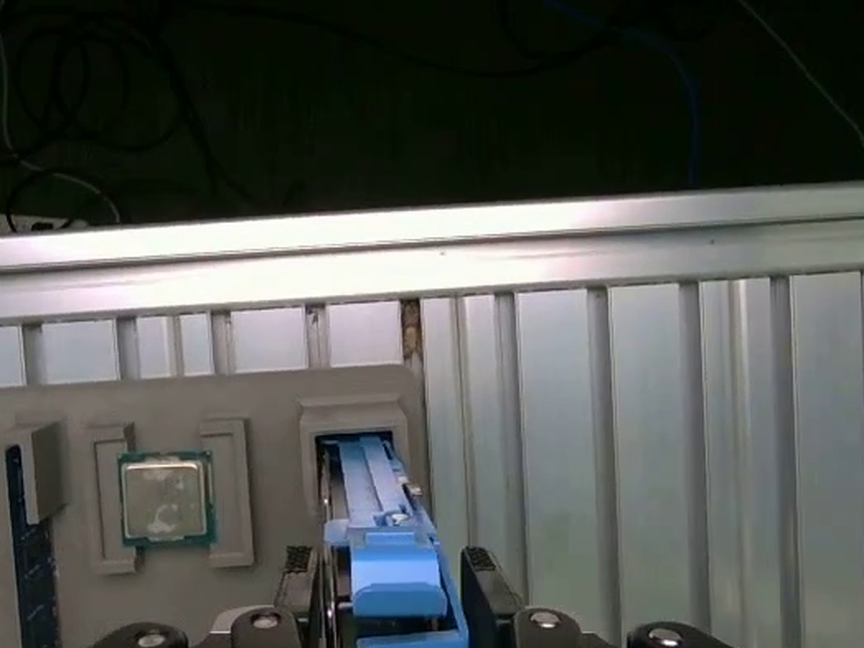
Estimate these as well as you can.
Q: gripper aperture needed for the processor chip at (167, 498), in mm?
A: Around 36 mm across.
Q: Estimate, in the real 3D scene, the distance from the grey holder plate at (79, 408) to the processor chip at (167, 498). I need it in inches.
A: Around 2 in.
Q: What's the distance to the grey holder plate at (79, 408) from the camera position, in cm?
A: Close to 26 cm.
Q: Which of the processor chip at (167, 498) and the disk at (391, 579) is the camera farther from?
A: The processor chip, it's more distant.
